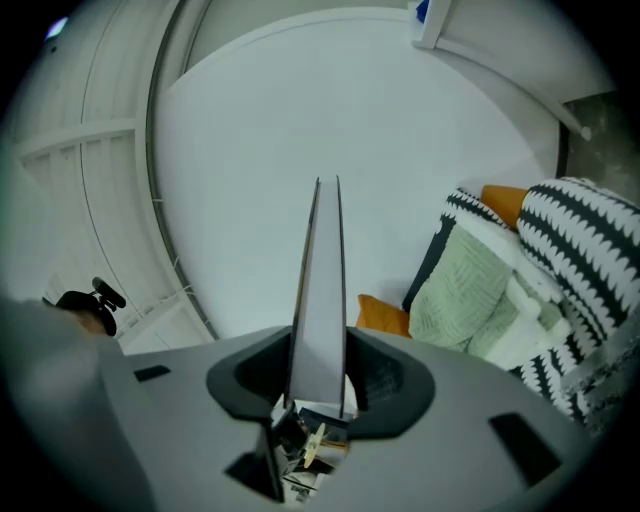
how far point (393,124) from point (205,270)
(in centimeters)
Roughly 157.0 cm in a straight line.
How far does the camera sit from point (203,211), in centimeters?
Looks like 84.1 cm.
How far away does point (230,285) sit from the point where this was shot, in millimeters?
About 1081 mm.
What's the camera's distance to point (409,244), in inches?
20.5 in from the camera.
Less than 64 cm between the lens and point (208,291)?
no
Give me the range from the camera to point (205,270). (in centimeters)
It's 114.0 cm away.
